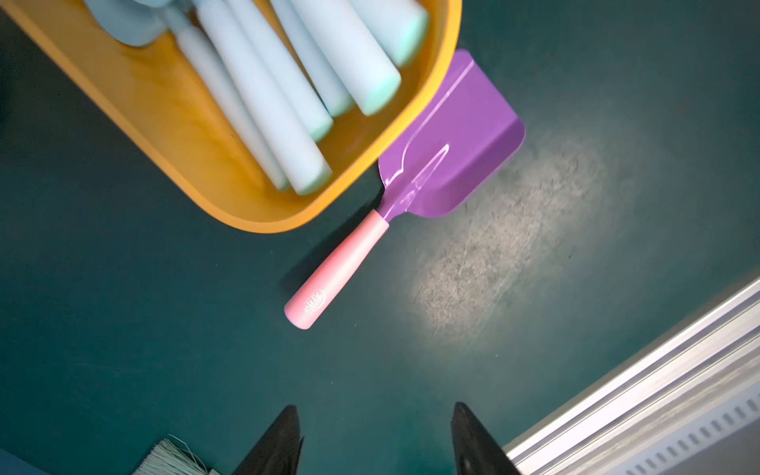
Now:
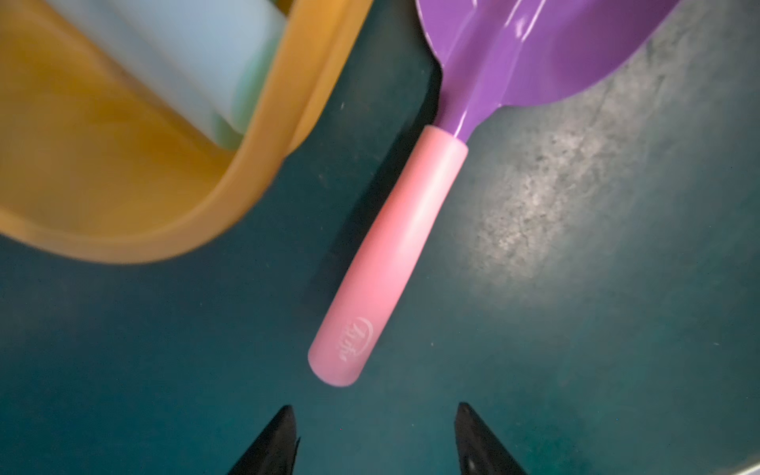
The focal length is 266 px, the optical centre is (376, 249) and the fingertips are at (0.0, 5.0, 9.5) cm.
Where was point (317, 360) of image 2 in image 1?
[289, 311]
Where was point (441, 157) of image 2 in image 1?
[375, 225]
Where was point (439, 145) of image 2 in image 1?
[375, 219]
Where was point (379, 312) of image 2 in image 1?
[331, 290]
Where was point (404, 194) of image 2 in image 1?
[356, 236]
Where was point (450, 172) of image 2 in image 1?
[378, 234]
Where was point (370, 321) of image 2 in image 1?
[325, 293]
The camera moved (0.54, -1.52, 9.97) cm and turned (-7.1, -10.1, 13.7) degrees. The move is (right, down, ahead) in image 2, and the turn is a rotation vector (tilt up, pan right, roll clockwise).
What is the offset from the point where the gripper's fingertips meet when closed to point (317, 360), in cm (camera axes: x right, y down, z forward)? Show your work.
Match in image 1: (289, 311)
Lens distortion: small
With the camera's turn undone = (289, 311) rotated by (7.1, 10.1, -13.7) degrees = (352, 288)
Disparity in y = 288 - 360 = -72 px
Pixels from centre = 288 - 249 = 39 px
Depth = (focal length * move down - pixels from centre * move ahead) / disparity = (266 * (-1.52) - 39 * 9.97) / (-72) = (-404.32 - 388.83) / (-72) = -793.15 / (-72) = 11.0 cm
Right of the camera ~ -2.4 cm
Down from the camera ~ 4.3 cm
Offset = (right, down, depth) - fingertips = (-2.4, 4.3, 11.0) - (0.0, 5.0, 9.5) = (-2.4, -0.7, 1.5) cm
Between the fingers? no
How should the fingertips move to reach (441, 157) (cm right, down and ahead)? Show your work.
Match in image 1: (375, 225)
Lens distortion: small, but non-square pixels can throw off triangulation
Depth ~ 8.7 cm
Right of the camera ~ 2.1 cm
Down from the camera ~ -2.8 cm
Offset = (right, down, depth) - fingertips = (2.1, -2.8, 8.7) - (0.0, 5.0, 9.5) = (2.1, -7.8, -0.8) cm
Between the fingers? no
